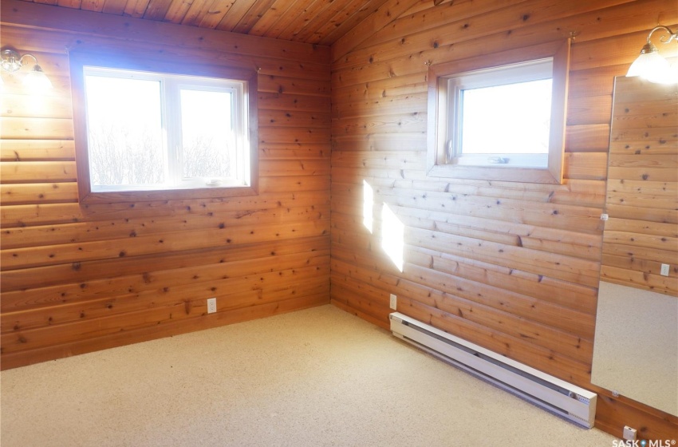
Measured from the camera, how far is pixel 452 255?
3.17 metres

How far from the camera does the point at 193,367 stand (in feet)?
10.3

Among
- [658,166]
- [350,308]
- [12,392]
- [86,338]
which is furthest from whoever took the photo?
[350,308]

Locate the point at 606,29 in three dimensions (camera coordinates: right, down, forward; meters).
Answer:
(1.24, -0.90, 2.27)

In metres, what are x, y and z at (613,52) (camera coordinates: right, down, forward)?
(1.26, -0.78, 2.24)

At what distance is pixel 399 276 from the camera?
11.9ft

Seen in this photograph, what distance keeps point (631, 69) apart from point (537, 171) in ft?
2.23

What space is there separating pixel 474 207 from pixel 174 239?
2.12m

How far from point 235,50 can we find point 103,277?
1.88m

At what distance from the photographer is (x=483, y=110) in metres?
3.08

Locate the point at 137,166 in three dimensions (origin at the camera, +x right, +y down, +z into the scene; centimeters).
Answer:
(-141, -40, 343)

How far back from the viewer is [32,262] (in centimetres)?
307

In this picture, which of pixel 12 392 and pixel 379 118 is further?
pixel 379 118

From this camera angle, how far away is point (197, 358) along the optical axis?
128 inches

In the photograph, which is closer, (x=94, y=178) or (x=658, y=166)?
(x=658, y=166)

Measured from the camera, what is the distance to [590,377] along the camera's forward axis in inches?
96.9

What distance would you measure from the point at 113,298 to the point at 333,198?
1.89 metres

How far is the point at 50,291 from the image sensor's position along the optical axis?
3.15 metres

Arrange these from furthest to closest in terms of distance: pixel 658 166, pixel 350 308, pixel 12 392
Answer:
1. pixel 350 308
2. pixel 12 392
3. pixel 658 166

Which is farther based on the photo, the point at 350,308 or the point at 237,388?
the point at 350,308

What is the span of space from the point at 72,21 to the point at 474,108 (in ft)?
8.44

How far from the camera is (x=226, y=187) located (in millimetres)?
3719

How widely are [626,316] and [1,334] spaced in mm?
3528
